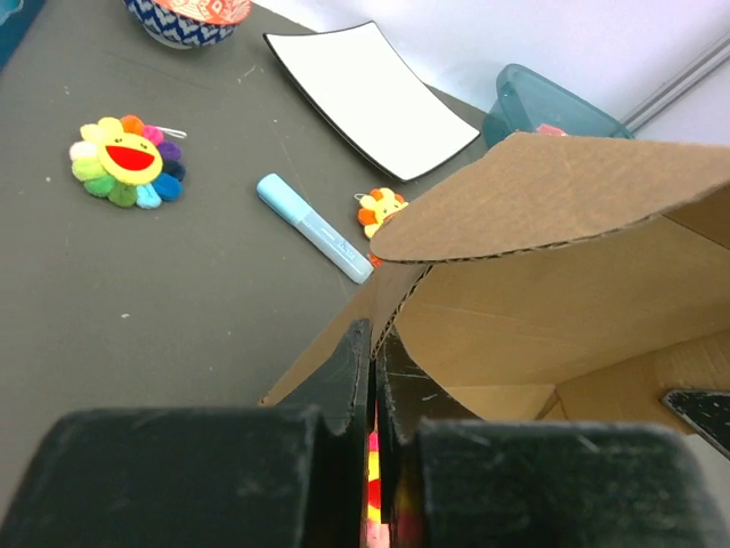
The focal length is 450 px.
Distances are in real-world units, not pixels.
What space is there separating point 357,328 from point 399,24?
22.93 inches

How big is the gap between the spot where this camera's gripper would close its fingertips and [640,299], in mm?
168

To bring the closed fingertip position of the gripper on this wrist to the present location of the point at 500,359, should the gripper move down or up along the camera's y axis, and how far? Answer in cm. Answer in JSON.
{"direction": "down", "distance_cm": 3.6}

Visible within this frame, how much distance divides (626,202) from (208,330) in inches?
10.55

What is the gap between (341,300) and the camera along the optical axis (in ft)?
1.189

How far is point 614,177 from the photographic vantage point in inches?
3.13

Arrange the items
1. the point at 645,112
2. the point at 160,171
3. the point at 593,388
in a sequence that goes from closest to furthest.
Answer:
the point at 160,171
the point at 593,388
the point at 645,112

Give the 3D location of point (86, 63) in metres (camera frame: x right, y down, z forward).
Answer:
(-0.224, -0.166, 0.347)

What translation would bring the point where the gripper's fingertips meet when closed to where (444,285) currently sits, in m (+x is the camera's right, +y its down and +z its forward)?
(0.031, -0.014, 0.045)

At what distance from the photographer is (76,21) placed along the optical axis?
1.193 ft

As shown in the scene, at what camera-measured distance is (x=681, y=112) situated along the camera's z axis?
743 mm

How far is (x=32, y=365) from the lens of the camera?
0.231m

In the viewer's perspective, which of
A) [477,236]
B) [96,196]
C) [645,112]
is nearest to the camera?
[477,236]

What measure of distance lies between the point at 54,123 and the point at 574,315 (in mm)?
364

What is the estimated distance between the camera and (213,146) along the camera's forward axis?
1.225 ft

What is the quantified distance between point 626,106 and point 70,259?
2.840 ft

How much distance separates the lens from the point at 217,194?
0.349m

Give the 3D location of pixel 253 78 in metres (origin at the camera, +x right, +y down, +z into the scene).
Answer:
(-0.118, -0.198, 0.446)

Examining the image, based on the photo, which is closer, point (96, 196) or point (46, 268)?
point (46, 268)

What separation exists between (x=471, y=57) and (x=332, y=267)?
460 millimetres

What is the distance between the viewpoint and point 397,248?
0.101 meters

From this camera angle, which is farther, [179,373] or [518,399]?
[518,399]

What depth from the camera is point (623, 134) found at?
787 mm

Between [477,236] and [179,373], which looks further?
[179,373]

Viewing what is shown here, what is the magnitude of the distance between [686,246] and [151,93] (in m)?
0.389

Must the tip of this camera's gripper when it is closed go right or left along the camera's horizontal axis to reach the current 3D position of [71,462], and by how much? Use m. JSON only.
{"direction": "left", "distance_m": 0.023}

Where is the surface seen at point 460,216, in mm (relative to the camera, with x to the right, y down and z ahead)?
(19, -13, 96)
